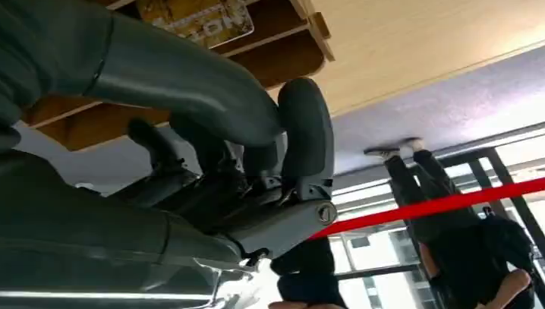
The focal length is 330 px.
(1) Is the yellow printed card at column 196, row 4 or the spot at pixel column 279, row 57 the nearer one?
Solution: the yellow printed card at column 196, row 4
(2) Is the spot at pixel column 200, row 8 or the spot at pixel column 279, row 78 the nearer one?
Solution: the spot at pixel column 200, row 8
(3) Is the spot at pixel column 95, row 116 or the spot at pixel column 169, row 5 the nearer one?
Solution: the spot at pixel column 169, row 5
(4) Depth reading at the spot at pixel column 152, row 115 in inches?
Solution: 10.0 inches
(5) how far away is the spot at pixel column 95, row 116 from the yellow printed card at column 196, row 4
Measure in inches.
Solution: 5.5 inches
